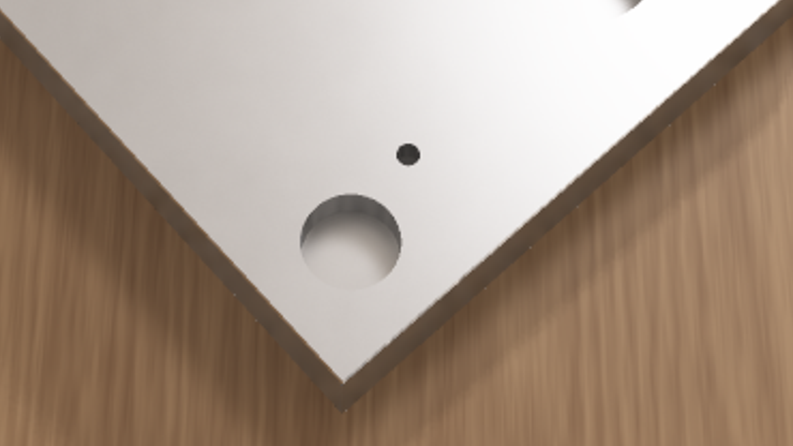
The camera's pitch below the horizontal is 70°.
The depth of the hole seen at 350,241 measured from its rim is 12 millimetres.
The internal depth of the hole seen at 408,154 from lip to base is 8 millimetres.
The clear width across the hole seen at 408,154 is 6 millimetres.
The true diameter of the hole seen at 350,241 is 25 millimetres.
